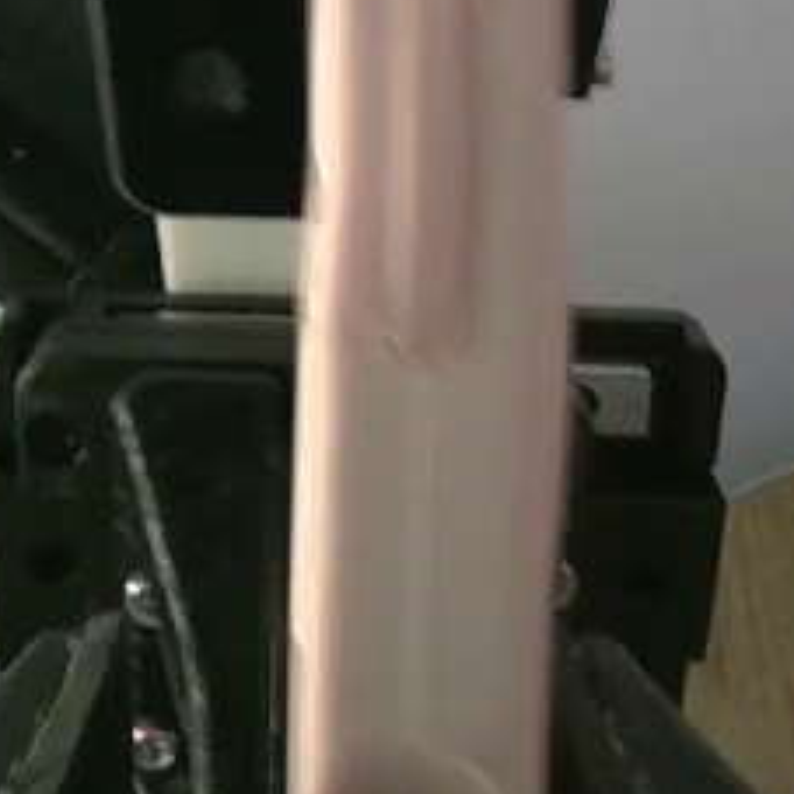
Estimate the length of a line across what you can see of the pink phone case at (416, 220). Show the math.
Real size ≈ 1.2 cm
Opposite edges: (305, 214), (563, 229)
Apparent size = sqrt((563 - 305)^2 + (229 - 214)^2) = 258 px
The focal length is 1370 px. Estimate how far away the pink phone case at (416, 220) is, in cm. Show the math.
Depth = focal length * real size / apparent size = 1370 * 1.2 / 258 = 6.4 cm
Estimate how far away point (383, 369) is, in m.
0.06
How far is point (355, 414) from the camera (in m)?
0.07
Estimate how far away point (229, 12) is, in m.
0.15
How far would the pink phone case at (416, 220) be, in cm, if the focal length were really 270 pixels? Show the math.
Depth = focal length * real size / apparent size = 270 * 1.2 / 258 = 1.3 cm
